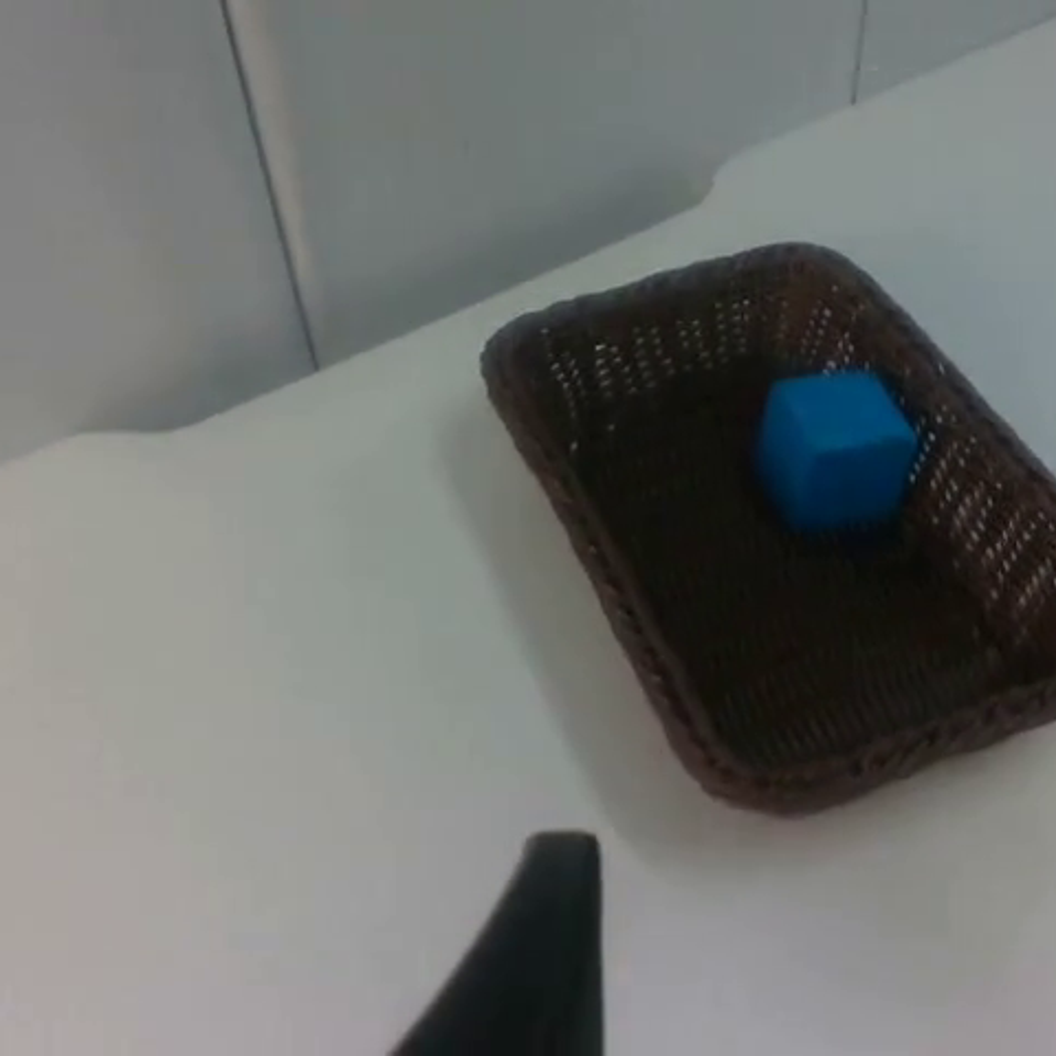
I need the width of the large blue block at (x=834, y=445). Use metres.
Answer:
0.08
how far between the basket at (x=815, y=531) and the large blue block at (x=834, y=445)
Use metres.
Answer:
0.05
